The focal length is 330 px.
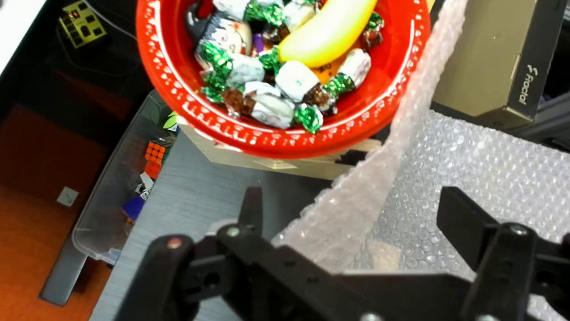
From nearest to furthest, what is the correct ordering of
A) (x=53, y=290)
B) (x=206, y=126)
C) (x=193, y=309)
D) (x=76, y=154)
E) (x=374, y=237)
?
(x=193, y=309) < (x=206, y=126) < (x=374, y=237) < (x=53, y=290) < (x=76, y=154)

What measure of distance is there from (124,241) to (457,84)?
2.787 feet

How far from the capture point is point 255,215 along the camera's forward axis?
0.129 m

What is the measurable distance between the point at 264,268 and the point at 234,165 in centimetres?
26.9

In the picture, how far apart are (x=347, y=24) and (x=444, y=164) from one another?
0.771ft

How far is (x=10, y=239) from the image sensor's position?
3.303 ft

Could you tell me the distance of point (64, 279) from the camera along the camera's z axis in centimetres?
83.8

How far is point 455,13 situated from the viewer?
0.538 ft

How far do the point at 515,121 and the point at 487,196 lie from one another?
0.579ft

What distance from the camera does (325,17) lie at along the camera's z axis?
190mm

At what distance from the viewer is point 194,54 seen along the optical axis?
196 millimetres

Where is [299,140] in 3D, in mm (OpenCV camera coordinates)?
(6, -11, 175)

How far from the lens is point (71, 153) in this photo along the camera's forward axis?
3.477 ft

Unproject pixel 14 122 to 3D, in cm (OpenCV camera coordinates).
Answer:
(-87.9, -12.4, 105.4)

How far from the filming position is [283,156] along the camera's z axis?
17.7 cm

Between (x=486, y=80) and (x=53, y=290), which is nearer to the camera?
(x=486, y=80)

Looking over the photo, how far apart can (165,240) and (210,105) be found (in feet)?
0.293

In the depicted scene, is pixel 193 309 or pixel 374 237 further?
pixel 374 237

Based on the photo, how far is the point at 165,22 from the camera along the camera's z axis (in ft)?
0.612

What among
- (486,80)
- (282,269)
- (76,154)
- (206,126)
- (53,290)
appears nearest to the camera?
(282,269)

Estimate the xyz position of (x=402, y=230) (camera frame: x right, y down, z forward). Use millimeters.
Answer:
(123, 74, 349)

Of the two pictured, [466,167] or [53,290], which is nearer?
[466,167]

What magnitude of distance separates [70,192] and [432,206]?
109.7 centimetres
